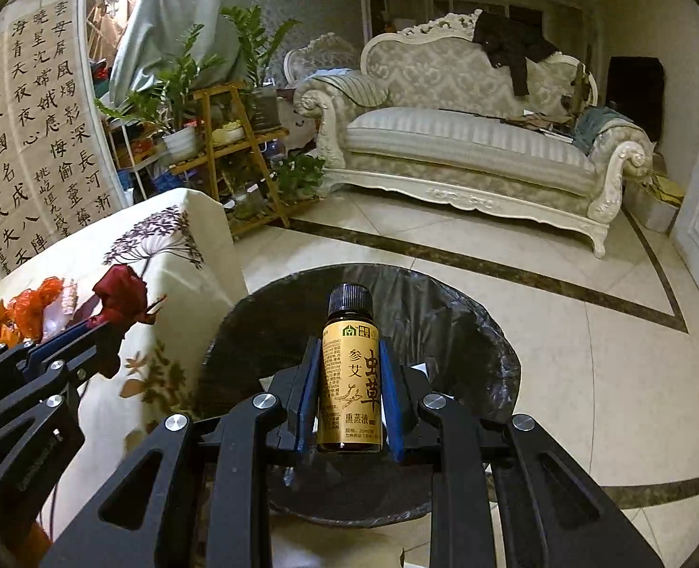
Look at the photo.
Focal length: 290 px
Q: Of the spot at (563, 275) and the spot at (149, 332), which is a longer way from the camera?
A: I think the spot at (563, 275).
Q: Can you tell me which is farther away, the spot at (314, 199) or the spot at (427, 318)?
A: The more distant is the spot at (314, 199).
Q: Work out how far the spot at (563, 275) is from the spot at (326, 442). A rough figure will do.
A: 135 centimeters
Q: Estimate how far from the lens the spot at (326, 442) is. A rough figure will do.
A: About 9 centimeters from the camera.
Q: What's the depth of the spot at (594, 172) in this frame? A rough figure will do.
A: 89 centimeters, roughly.
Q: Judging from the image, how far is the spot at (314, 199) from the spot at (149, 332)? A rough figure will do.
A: I'd say 140 centimeters.
